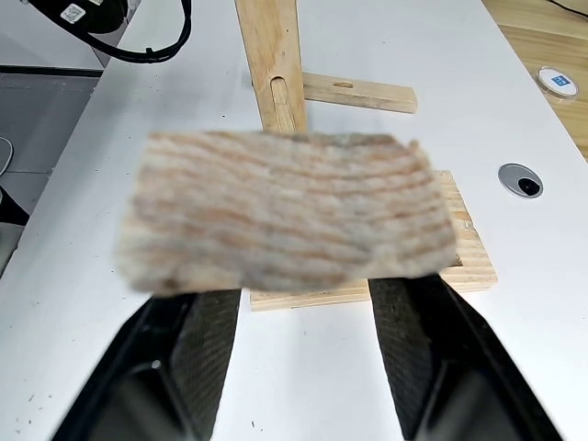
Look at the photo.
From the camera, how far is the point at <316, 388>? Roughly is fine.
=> Somewhere near 23 cm.
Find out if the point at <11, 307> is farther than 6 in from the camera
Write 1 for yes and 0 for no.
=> 1
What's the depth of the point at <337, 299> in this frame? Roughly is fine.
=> I'd estimate 27 cm.
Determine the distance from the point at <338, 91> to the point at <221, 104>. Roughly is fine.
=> That's roughly 16 cm.
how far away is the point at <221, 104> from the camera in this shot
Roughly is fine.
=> Roughly 38 cm from the viewpoint.
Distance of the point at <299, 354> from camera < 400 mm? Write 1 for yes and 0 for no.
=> 1
